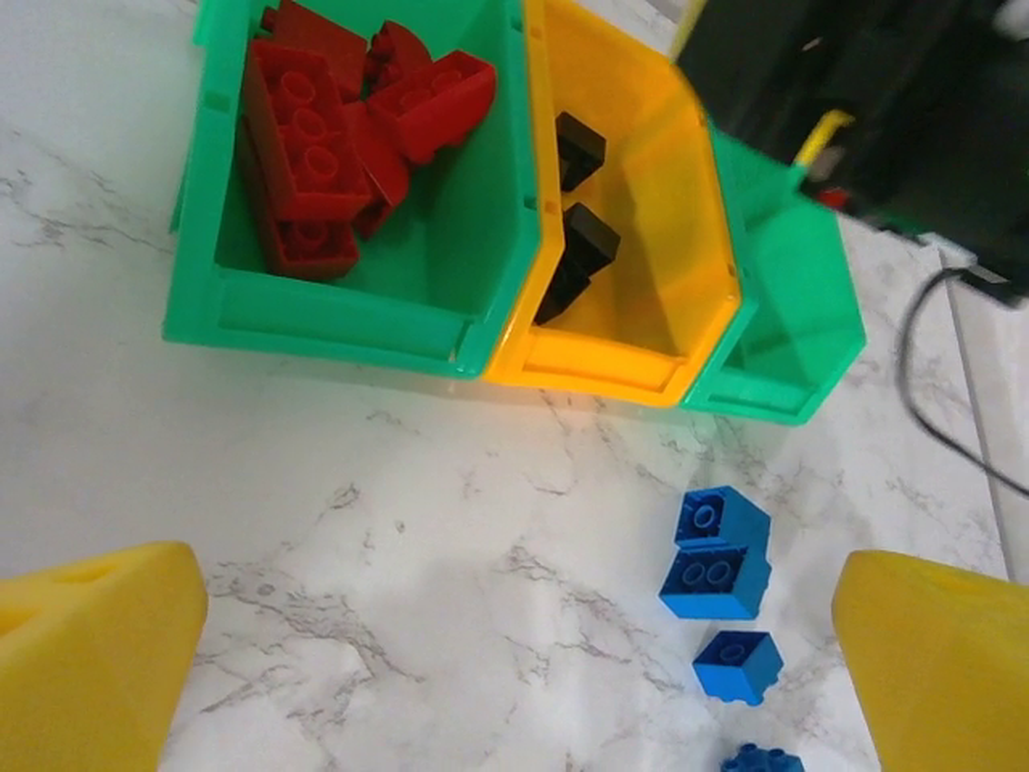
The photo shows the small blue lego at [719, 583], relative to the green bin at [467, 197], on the right.
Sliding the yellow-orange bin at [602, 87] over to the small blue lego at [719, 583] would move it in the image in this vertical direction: down.
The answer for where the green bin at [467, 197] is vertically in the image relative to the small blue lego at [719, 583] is up.
